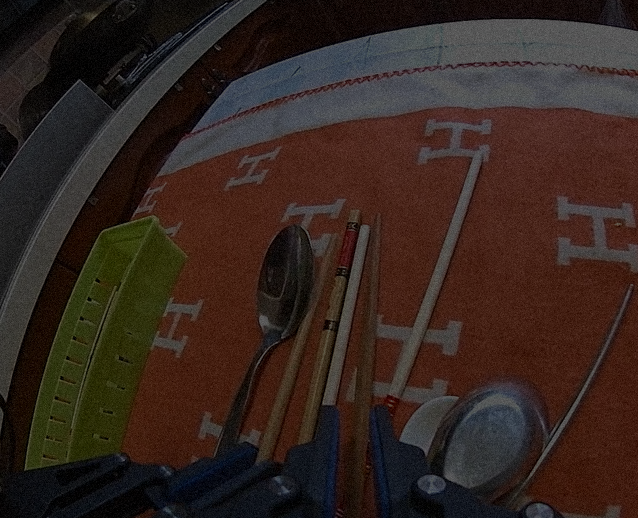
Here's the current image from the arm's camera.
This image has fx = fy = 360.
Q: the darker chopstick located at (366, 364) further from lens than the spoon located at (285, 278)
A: no
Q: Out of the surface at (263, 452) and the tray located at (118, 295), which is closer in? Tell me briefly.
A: Looks like the surface at (263, 452).
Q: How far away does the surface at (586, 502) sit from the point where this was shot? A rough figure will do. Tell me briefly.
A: I'd estimate 3 inches.
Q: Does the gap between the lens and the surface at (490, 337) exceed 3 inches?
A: yes
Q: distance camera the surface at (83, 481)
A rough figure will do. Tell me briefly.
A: It's roughly 4 inches from the lens.
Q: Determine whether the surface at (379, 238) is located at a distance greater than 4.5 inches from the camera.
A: yes
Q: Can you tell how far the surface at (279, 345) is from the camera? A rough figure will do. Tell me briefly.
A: Somewhere near 8 inches.
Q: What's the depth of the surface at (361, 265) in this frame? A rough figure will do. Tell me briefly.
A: The surface at (361, 265) sits about 7 inches away.
